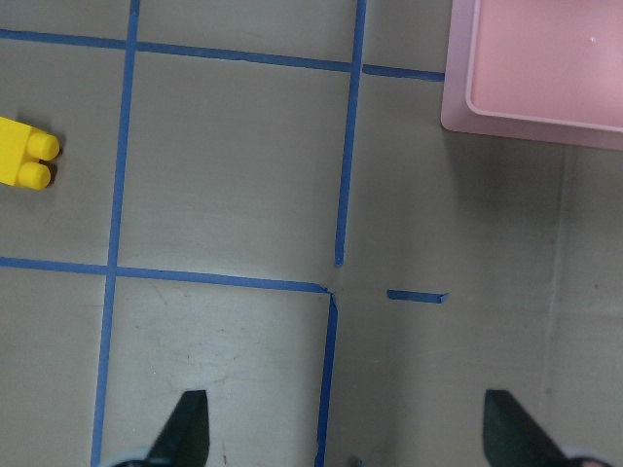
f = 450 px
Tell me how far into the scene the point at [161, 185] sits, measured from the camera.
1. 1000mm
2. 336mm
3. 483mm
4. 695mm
3
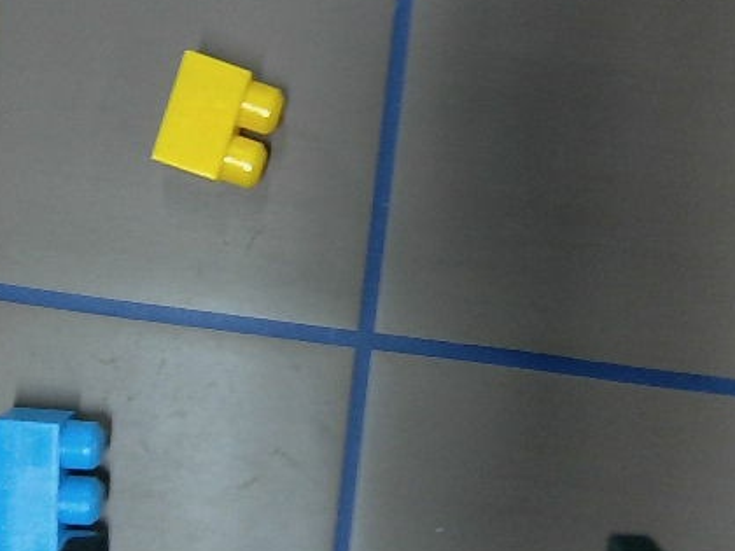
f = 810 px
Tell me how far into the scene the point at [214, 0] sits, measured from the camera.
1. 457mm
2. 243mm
1
